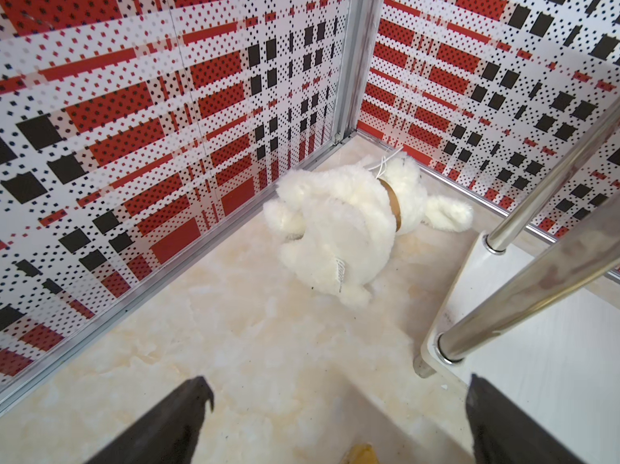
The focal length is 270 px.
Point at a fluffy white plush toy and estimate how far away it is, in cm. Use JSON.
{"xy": [341, 212], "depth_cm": 27.8}
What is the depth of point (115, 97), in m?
0.239
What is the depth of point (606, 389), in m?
0.265
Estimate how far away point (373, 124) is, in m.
0.594
